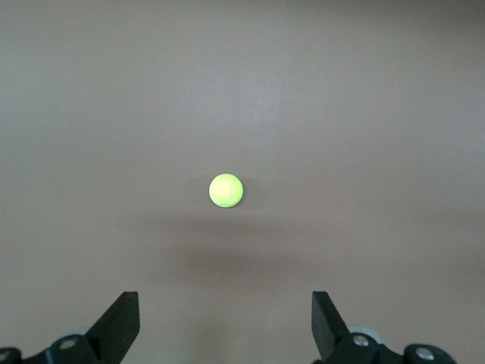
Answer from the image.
1. In the camera's picture, would you move the gripper up or down to point at the ball at pixel x=226, y=190? Answer in a sentence.
Camera frame says up.
2. In which direction and by how much should the end effector translate sideways to align with the ball at pixel x=226, y=190? (Unit: cm) Tell me briefly.
Something like 2.6 cm left.
3. Project the fingertip-to-ball at pixel x=226, y=190 vector onto the approach axis: how long is it? (Unit: cm) Tell me briefly.
39.8 cm.
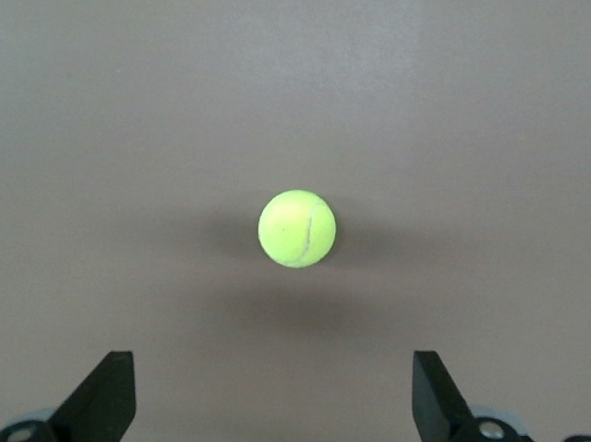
4. In which direction and by how much should the end effector translate sideways to align with the ball at pixel x=297, y=228? (Unit: cm) Tell me briefly.
Something like 0.4 cm right.
5. Project the fingertip-to-ball at pixel x=297, y=228 vector onto the approach axis: how long is it? (Unit: cm) Tell me briefly.
21.9 cm.
